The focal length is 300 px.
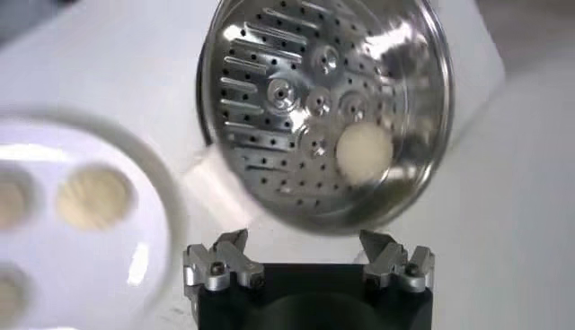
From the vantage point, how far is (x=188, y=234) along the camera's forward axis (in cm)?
45.4

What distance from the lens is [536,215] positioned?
64.0cm

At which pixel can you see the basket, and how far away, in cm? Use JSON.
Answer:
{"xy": [270, 53], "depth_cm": 34.7}

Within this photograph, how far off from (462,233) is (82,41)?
730 mm

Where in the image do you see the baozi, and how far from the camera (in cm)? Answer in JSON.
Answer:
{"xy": [365, 151], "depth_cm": 36.9}

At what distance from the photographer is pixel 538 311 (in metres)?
0.701

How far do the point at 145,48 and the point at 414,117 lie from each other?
39.4 cm

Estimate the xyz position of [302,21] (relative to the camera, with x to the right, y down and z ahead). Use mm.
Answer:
(14, -180, 362)

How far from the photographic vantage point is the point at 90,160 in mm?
388

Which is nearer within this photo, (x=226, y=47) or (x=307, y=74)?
(x=226, y=47)

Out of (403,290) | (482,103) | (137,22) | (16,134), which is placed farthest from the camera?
(482,103)

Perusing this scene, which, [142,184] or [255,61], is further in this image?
[142,184]

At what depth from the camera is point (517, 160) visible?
544mm

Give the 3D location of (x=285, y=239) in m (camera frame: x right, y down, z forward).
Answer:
(-0.010, 0.129, 0.516)

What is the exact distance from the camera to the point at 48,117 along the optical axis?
1.254 ft

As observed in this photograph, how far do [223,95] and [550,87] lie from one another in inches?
24.30

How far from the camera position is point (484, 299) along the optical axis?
642 millimetres

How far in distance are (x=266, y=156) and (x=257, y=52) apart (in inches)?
4.79

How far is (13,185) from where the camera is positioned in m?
0.366
